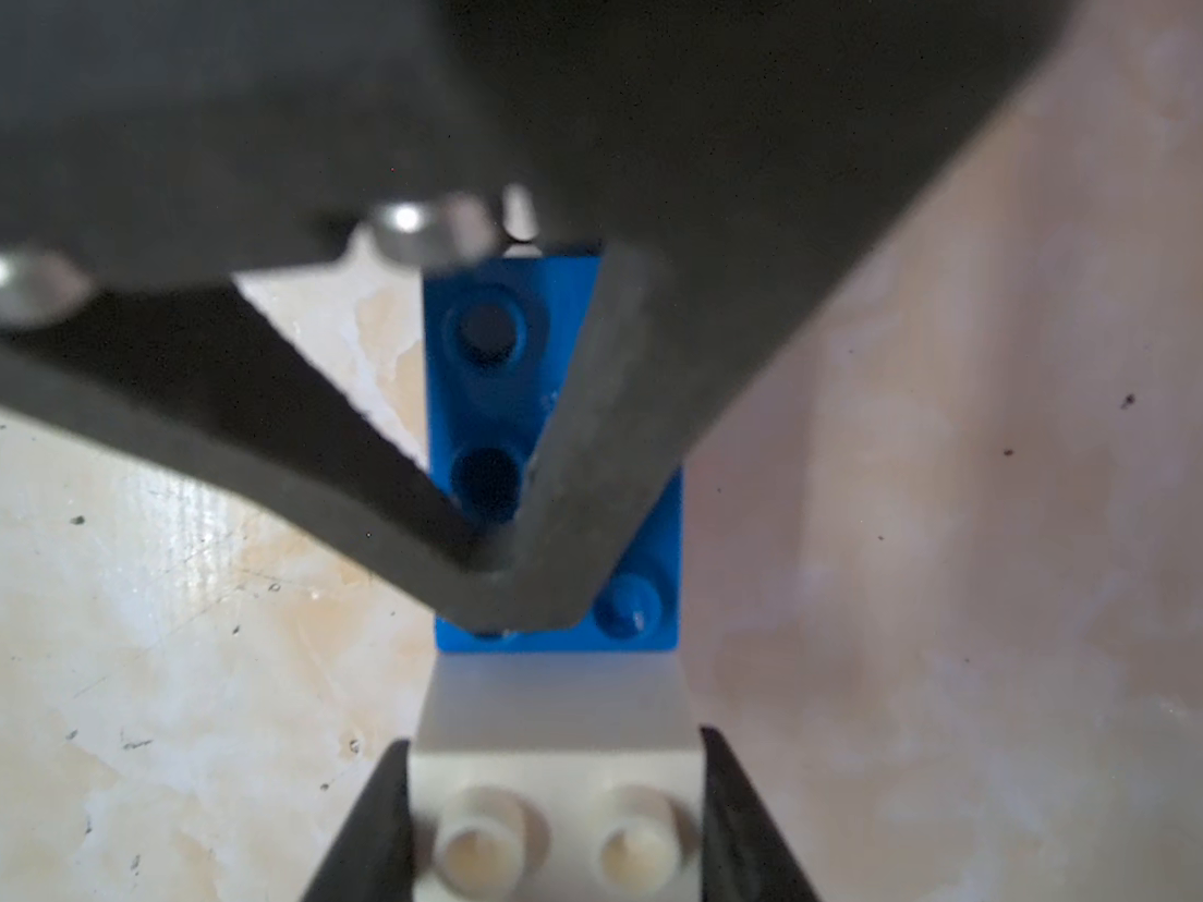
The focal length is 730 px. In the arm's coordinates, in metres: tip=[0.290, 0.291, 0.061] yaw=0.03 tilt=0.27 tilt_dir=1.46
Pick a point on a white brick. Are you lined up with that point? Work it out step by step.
White brick: at (551, 864)
Spot straight below the gripper: (566, 784)
Gap right in the picture ≈ -0.002 m
Gap up in the picture ≈ 0.003 m
Picture right, in the arm's axes = (cos(yaw), sin(yaw)) = (cos(0.03), sin(0.03)) = (1.000, 0.030)
Picture up, in the arm's axes = (-sin(yaw), cos(yaw)) = (-0.030, 1.000)
Move = gap right × picture right + gap up × picture up = -0.002 × (1.000, 0.030) + 0.003 × (-0.030, 1.000) = (-0.002, 0.003) m
Goal = tip + move = (0.290, 0.291) + (-0.002, 0.003) = (0.288, 0.294) m
Distance to move = √((-0.002)² + 0.003²) = 0.004 m
Lined up (within 0.02 m)? 0.004 < 0.02, so yes
